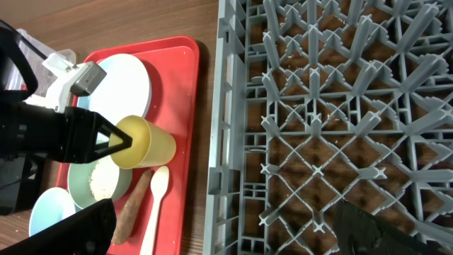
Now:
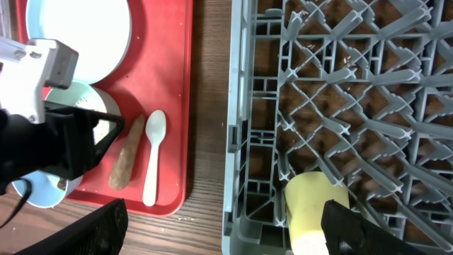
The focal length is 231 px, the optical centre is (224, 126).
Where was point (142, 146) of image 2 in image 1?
[146, 202]
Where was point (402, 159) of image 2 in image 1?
[405, 213]
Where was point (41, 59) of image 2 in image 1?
moved
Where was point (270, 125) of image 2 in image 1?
[263, 178]
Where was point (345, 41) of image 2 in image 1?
[325, 99]
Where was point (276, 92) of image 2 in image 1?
[265, 146]
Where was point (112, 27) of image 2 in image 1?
[137, 100]
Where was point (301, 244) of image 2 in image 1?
out of view
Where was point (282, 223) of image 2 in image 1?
out of view
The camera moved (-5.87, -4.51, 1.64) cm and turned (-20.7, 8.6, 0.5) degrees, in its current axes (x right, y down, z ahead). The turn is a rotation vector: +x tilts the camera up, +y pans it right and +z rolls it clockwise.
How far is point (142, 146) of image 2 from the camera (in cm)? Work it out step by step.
Same point in image 1: (146, 202)
Lens distortion: small
With the camera's turn undone = (146, 202) rotated by (20.7, -8.6, -0.5) degrees = (110, 119)
Parallax in x = 110 − 142 = -32 px
Pixels from centre = 110 − 224 = -114 px
Depth = (focal length × move right − pixels from centre × move ahead) / parallax = (231 × (-5.87) − (-114) × 1.64) / (-32) = (-1355.97 − (-186.96)) / (-32) = -1169.01 / (-32) = 36.5 cm
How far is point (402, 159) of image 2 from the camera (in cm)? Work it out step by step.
Same point in image 1: (405, 213)
Lens distortion: small
With the camera's turn undone = (405, 213) rotated by (20.7, -8.6, -0.5) degrees = (346, 121)
Parallax in x = 346 − 402 = -56 px
Pixels from centre = 346 − 224 = 122 px
Depth = (focal length × move right − pixels from centre × move ahead) / parallax = (231 × (-5.87) − 122 × 1.64) / (-56) = (-1355.97 − 200.08) / (-56) = -1556.05 / (-56) = 27.8 cm
